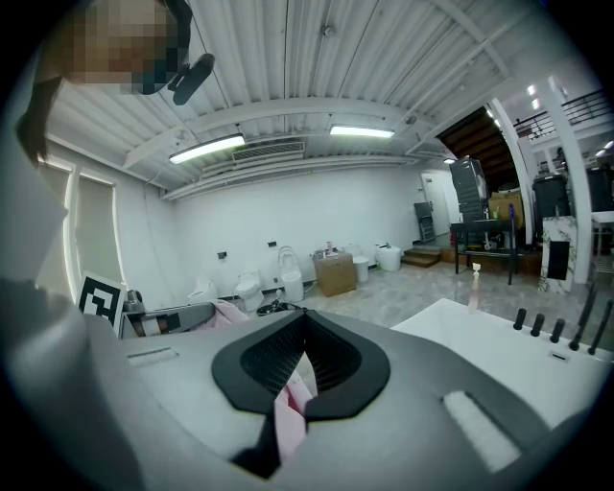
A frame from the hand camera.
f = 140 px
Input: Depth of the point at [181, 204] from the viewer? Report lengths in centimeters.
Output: Around 266.0 cm.
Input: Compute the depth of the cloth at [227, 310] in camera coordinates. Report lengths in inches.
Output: The depth is 7.7 in.
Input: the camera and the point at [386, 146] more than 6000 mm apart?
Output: No.
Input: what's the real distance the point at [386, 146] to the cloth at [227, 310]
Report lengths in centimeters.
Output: Looks like 404.1 cm.
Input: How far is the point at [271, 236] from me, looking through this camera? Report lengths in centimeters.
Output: 296.2 cm or so.
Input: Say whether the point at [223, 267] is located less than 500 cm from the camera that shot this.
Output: Yes.
